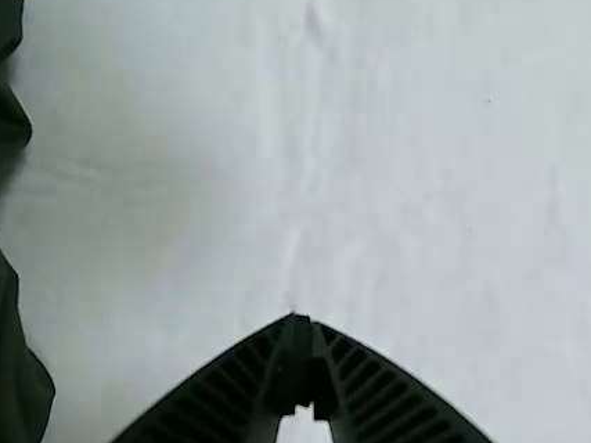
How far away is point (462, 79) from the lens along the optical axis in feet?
0.610

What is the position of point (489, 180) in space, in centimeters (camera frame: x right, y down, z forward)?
(5.8, -1.2, 18.4)

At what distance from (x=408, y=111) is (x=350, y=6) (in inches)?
1.44

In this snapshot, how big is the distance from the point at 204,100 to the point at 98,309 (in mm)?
75

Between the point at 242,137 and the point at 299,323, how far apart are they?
8.3 centimetres

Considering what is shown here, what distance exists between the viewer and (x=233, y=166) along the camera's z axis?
198 mm

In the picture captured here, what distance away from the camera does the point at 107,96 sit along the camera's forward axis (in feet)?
0.674

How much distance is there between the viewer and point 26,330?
0.210 meters

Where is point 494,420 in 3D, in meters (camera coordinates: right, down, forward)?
(0.060, 0.060, 0.183)

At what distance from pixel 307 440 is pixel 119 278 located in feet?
0.258

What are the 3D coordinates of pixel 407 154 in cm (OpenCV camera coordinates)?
(3.4, -2.0, 18.8)

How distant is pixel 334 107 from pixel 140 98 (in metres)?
0.061

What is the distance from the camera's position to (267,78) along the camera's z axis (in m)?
0.196

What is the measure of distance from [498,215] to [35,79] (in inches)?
5.99

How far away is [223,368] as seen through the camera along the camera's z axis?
114 millimetres

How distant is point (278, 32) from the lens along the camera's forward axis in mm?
196

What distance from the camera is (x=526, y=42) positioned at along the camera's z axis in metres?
0.183

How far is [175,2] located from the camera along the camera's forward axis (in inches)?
7.94
